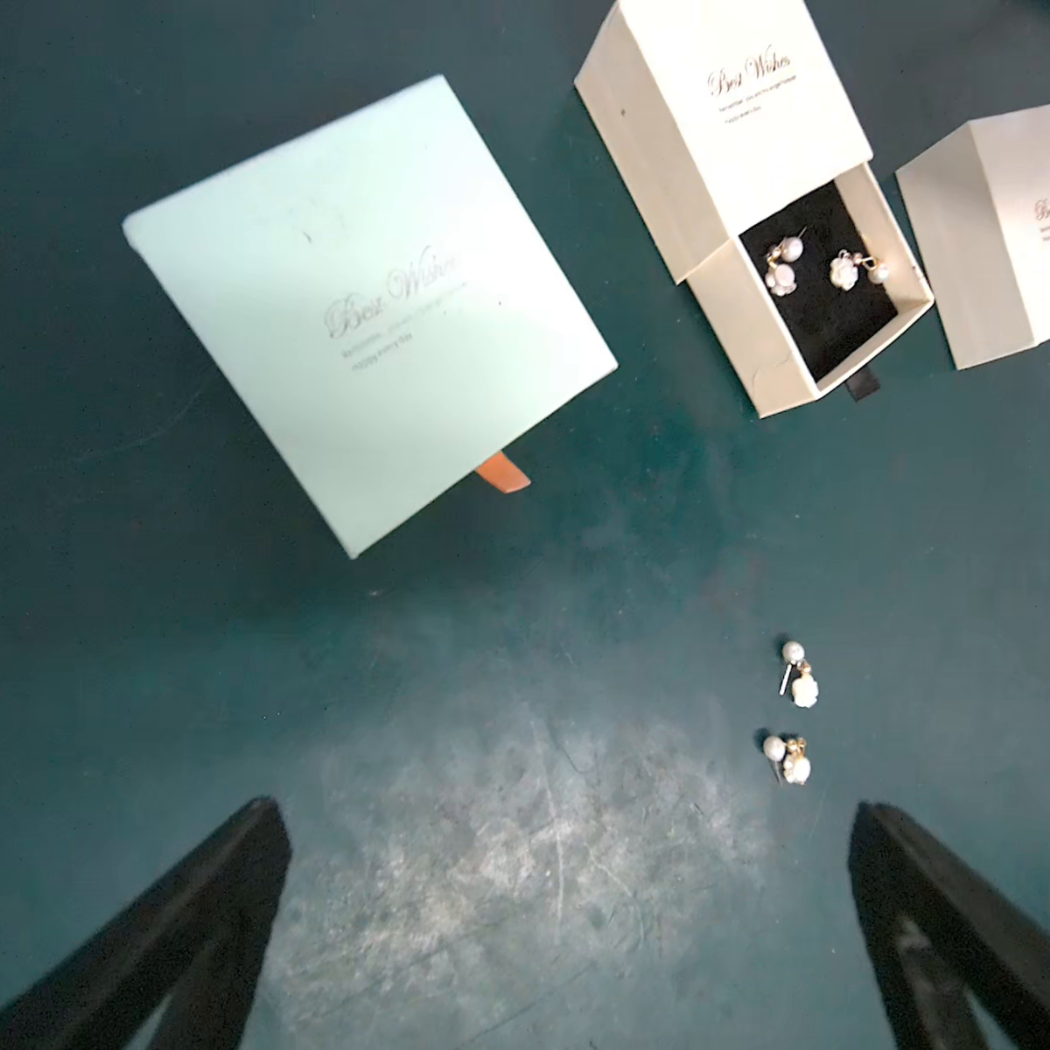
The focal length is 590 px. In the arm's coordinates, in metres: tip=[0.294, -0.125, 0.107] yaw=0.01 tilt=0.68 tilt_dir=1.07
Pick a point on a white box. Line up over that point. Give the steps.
White box: pixel (1008, 187)
Where the gripper would land: (462, 720)
Error right in the picture ≈ 0.217 m
Error up in the picture ≈ 0.192 m
Picture right, in the arm's axes = (cos(yaw), sin(yaw)) = (cos(0.01), sin(0.01)) = (1.000, 0.010)
Picture up, in the arm's axes = (-sin(yaw), cos(yaw)) = (-0.010, 1.000)
Move = error right × picture right + error up × picture up = 0.217 × (1.000, 0.010) + 0.192 × (-0.010, 1.000) = (0.215, 0.194) m
New position = tip + move = (0.294, -0.125) + (0.215, 0.194) = (0.509, 0.069) m
Distance to move = √(0.215² + 0.194²) = 0.290 m
Already lined up (within 0.02 m)? 0.290 ≥ 0.02, so no
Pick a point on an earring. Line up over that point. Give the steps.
Earring: pixel (844, 268)
Where the gripper would land: (462, 720)
Error right in the picture ≈ 0.139 m
Error up in the picture ≈ 0.151 m
Picture right, in the arm's axes = (cos(yaw), sin(yaw)) = (cos(0.01), sin(0.01)) = (1.000, 0.010)
Picture up, in the arm's axes = (-sin(yaw), cos(yaw)) = (-0.010, 1.000)
Move = error right × picture right + error up × picture up = 0.139 × (1.000, 0.010) + 0.151 × (-0.010, 1.000) = (0.137, 0.152) m
New position = tip + move = (0.294, -0.125) + (0.137, 0.152) = (0.431, 0.027) m
Distance to move = √(0.137² + 0.152²) = 0.205 m
Already lined up (within 0.02 m)? 0.205 ≥ 0.02, so no
